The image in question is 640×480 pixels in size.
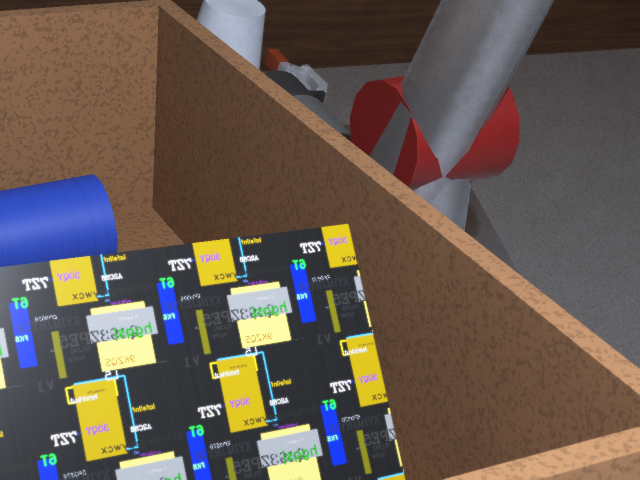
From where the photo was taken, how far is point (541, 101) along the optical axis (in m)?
3.914

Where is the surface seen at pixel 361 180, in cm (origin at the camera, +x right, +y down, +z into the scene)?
(2.4, -3.4, 78.3)

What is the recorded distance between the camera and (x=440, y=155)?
896 millimetres

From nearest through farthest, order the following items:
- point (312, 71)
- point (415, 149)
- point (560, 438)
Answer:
point (560, 438) → point (415, 149) → point (312, 71)

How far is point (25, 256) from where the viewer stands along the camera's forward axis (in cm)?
91.4

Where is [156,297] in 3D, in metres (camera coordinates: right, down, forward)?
(-0.071, 0.025, 0.594)

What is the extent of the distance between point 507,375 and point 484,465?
0.059 m

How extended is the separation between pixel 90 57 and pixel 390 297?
0.357 metres

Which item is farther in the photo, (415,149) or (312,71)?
(312,71)

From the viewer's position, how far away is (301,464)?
605mm

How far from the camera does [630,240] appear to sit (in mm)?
3151

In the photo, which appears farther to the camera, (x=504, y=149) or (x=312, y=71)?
(x=312, y=71)

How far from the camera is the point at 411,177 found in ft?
2.944

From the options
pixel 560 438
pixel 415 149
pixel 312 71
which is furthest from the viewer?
pixel 312 71

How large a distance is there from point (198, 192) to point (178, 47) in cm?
10.6

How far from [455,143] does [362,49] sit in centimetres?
318.3

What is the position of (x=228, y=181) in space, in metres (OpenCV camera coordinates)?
(-0.064, -0.041, 0.951)

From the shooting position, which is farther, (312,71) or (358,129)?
(312,71)

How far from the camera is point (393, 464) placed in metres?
0.625

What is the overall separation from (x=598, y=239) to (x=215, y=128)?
2298mm

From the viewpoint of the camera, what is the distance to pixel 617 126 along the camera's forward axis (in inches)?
149.16

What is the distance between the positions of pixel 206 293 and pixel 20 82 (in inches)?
17.49

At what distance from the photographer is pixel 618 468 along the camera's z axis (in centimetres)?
55.3
